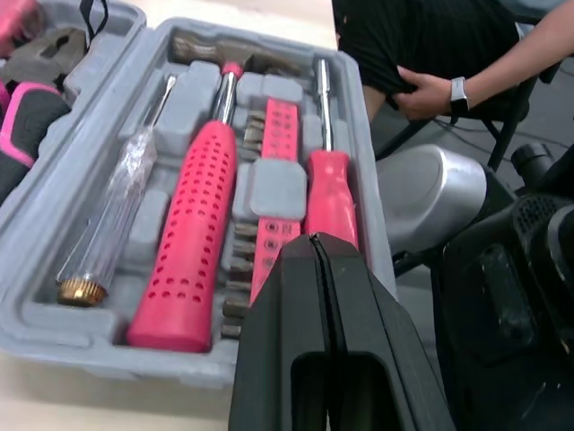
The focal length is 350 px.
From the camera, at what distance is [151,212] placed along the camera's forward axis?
0.132m

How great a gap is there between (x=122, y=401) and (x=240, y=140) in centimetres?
11.5

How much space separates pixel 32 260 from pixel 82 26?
0.164 meters

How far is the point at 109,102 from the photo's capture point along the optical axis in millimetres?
150

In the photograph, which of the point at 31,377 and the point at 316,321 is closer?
the point at 316,321

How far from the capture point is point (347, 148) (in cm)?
17.0

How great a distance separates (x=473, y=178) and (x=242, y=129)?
23.5 centimetres

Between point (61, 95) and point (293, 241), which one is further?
point (61, 95)

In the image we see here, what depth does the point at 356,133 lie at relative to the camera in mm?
176

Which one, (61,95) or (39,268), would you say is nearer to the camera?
(39,268)

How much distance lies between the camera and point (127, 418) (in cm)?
10.1

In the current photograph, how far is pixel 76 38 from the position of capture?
0.586 feet

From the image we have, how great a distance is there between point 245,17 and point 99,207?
22.2 cm

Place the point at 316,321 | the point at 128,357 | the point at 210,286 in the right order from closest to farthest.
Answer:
the point at 316,321 < the point at 128,357 < the point at 210,286

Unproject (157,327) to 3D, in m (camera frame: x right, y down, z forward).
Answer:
(-0.036, 0.032, 0.100)

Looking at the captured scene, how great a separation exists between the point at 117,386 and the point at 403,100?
2.850ft

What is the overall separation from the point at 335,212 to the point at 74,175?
9.5cm

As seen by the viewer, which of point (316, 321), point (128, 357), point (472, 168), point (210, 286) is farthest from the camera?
point (472, 168)

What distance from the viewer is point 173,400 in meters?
0.109

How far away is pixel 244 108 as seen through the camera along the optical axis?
0.184 meters

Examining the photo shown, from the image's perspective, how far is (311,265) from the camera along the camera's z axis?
7.3 centimetres

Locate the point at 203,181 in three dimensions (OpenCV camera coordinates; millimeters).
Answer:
(-32, -12, 136)

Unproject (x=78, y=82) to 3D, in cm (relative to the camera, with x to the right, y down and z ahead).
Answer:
(-9.3, -5.9, 15.7)
